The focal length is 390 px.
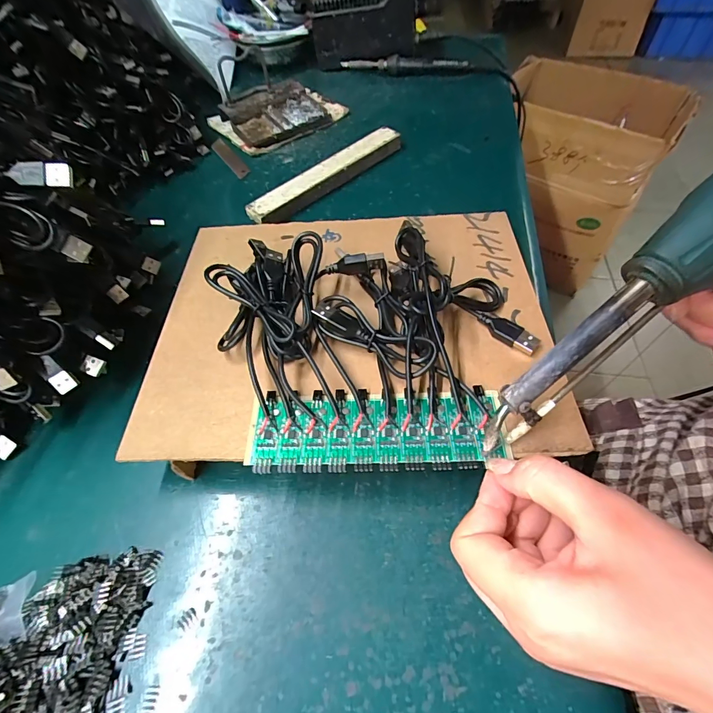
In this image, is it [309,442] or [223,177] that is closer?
[309,442]

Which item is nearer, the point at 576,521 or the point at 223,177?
the point at 576,521

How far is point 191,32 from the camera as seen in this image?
0.575m

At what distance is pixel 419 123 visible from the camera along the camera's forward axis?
0.499 metres

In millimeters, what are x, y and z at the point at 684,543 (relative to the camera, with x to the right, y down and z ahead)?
(118, 67, 140)

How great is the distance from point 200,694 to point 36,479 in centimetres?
17.0

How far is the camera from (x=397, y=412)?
0.725ft

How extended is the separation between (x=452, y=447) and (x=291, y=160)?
0.398 metres

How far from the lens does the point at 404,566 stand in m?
0.208

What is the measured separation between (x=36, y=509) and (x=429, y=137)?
0.523m

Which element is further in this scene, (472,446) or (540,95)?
(540,95)

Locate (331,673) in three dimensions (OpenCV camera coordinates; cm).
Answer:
(-1.2, 15.0, 18.4)

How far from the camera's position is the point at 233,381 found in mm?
243

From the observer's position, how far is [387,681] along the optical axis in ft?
0.592

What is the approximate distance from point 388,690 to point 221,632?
8.6 centimetres

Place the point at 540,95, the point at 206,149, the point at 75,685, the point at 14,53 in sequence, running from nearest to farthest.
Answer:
the point at 75,685
the point at 14,53
the point at 206,149
the point at 540,95

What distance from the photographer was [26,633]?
18.8 cm

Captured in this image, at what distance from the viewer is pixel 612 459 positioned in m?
0.285

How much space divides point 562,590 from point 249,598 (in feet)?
0.497

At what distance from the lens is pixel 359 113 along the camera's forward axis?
20.20 inches

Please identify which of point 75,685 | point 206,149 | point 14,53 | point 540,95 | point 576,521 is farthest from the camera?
point 540,95

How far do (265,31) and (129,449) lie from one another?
2.169ft

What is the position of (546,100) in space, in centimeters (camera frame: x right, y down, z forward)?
(57.8, -77.6, 117.7)
